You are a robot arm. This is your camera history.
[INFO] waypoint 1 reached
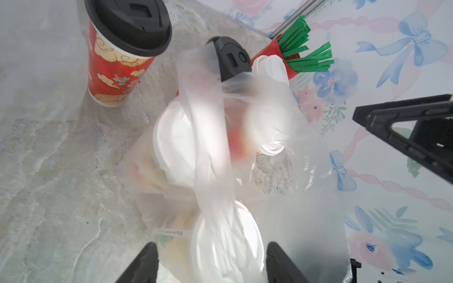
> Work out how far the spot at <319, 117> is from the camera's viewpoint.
75.3 cm
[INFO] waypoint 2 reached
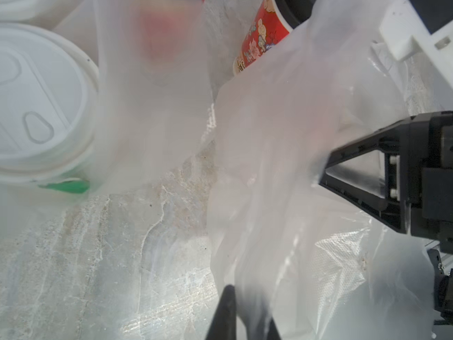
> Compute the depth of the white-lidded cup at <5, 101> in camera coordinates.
13.3 cm
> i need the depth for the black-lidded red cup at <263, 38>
26.1 cm
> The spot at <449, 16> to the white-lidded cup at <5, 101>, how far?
24.0 cm
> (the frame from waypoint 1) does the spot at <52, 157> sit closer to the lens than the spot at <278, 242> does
yes
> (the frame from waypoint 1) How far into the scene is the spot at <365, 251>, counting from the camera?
68.0 cm
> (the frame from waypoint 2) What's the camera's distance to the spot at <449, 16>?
11.1 cm
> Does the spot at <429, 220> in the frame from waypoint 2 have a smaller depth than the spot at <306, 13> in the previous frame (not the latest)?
yes
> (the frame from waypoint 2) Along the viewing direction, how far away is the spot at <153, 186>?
32.3 cm
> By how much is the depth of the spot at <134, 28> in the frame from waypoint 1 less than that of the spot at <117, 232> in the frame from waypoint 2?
12.9 cm
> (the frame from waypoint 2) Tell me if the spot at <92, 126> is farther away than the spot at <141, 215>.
no
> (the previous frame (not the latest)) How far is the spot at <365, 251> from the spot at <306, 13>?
83.3 cm
